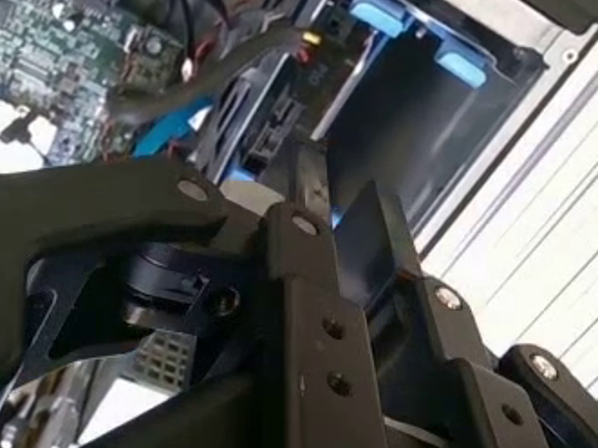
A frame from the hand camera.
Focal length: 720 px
> What's the z-distance of pixel (114, 84) from the camera? Roughly is fine. Spell it out.
thirty-six centimetres
> What's the z-distance of pixel (392, 427) from the camera? Roughly is fine. Spell it out.
nine centimetres
> I want the one farther from the camera, pixel (593, 38) or pixel (163, 237).
pixel (593, 38)
